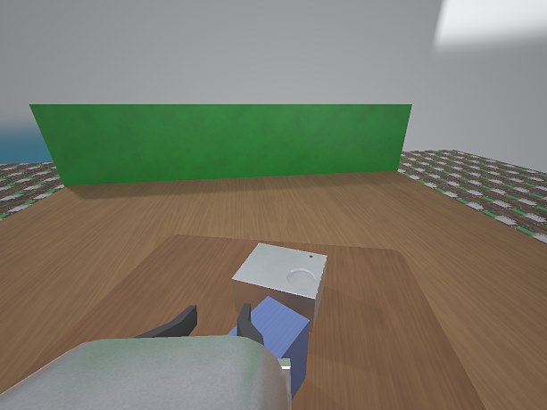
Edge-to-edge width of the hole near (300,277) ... 0.034 m
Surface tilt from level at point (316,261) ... 2°
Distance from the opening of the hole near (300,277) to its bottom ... 0.003 m
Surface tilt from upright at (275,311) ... 90°
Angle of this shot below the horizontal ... 24°
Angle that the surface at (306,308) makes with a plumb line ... 0°
